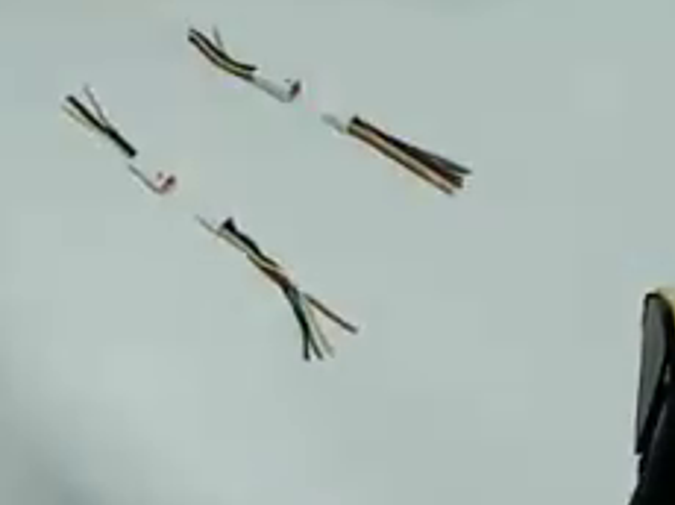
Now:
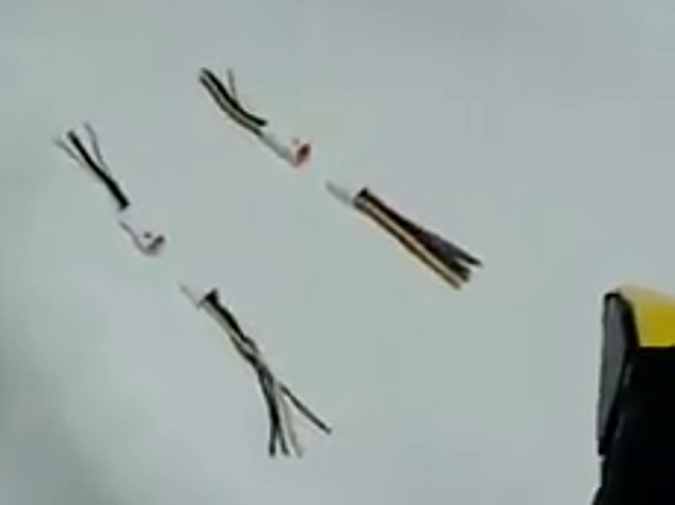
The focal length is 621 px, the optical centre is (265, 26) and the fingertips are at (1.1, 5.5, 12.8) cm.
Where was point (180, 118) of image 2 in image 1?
[174, 73]
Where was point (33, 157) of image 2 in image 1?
[37, 121]
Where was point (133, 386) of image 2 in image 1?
[163, 312]
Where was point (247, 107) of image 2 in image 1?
[235, 56]
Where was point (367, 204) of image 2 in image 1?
[360, 129]
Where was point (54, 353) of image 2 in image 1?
[81, 293]
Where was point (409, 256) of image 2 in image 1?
[404, 171]
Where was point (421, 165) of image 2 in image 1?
[411, 92]
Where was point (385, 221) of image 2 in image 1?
[379, 143]
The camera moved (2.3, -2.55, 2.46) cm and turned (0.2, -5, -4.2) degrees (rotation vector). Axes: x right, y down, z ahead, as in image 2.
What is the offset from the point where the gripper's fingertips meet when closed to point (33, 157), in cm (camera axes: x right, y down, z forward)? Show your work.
Match in image 1: (37, 121)
Lens distortion: noticeable, but triangulation still works here
With the camera's turn undone = (37, 121) rotated by (-0.2, 5, 4.2) degrees = (90, 106)
Disparity in x = 90 - 33 = 57 px
Pixels from centre = 90 - 265 = -175 px
Depth = (focal length * move right - pixels from centre * move ahead) / disparity = (621 * 2.3 - (-175) * 2.46) / 57 = (1428.3 - (-430.5)) / 57 = 1858.8 / 57 = 32.6 cm
Right of the camera ≈ -13.0 cm
Down from the camera ≈ 7.3 cm
Offset = (right, down, depth) - fingertips = (-13.0, 7.3, 32.6) - (1.1, 5.5, 12.8) = (-14.1, 1.8, 19.8) cm
If I closed now, would that point be between the fingertips? no
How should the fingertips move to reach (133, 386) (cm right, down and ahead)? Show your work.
Match in image 1: (163, 312)
Lens distortion: too large to triangulate
Estimated depth ≈ 21.3 cm
Right of the camera ≈ -5.2 cm
Down from the camera ≈ 14.3 cm
Offset = (right, down, depth) - fingertips = (-5.2, 14.3, 21.3) - (1.1, 5.5, 12.8) = (-6.3, 8.8, 8.5) cm
If I closed now, would that point be between the fingertips? no
